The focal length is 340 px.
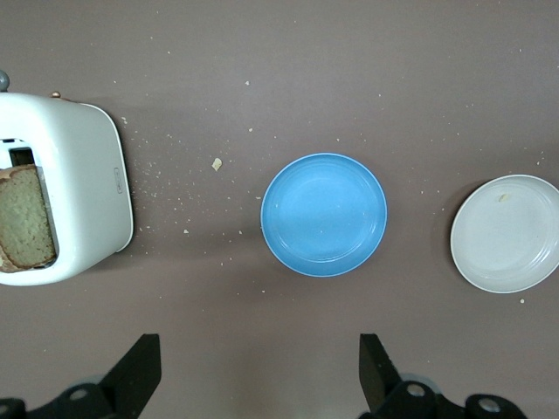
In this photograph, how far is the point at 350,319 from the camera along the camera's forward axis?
0.593m

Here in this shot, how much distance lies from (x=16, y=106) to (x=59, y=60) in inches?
7.30

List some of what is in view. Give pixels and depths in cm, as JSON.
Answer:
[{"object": "white toaster", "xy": [84, 192], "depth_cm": 40.9}, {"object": "blue plate", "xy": [324, 214], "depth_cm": 55.1}, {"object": "beige plate", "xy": [507, 233], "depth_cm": 54.4}]

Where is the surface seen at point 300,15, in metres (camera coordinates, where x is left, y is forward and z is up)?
(-0.027, 0.498, 0.294)

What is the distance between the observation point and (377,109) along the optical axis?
526 millimetres

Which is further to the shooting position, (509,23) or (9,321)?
(9,321)

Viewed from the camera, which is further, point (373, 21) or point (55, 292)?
point (55, 292)

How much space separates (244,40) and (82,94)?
0.857 feet

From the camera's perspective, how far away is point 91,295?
574mm

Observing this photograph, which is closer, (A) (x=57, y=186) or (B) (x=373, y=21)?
(A) (x=57, y=186)

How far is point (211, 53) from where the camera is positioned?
505 millimetres

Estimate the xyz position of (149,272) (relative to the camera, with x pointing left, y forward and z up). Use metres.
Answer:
(0.224, 0.569, -0.100)

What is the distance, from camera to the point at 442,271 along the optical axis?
579 millimetres

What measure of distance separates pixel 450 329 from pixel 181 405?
0.508m

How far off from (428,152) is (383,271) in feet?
0.685

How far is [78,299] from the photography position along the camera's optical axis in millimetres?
575

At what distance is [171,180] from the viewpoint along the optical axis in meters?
0.540

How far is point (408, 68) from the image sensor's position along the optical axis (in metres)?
0.515
